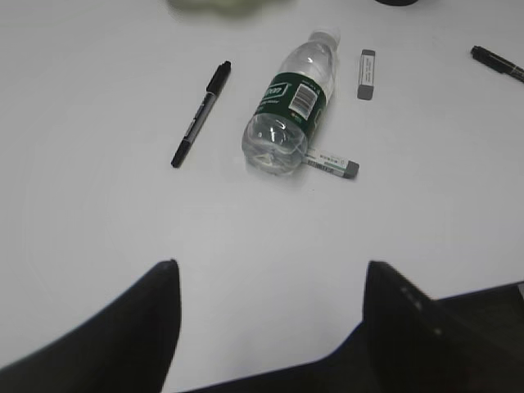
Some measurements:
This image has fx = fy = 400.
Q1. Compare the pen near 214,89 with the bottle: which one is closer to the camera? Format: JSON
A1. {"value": "bottle"}

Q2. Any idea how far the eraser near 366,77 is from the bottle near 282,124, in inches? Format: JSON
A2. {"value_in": 5.6}

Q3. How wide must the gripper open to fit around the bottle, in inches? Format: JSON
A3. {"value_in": 2.2}

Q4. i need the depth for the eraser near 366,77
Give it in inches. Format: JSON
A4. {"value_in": 17.1}

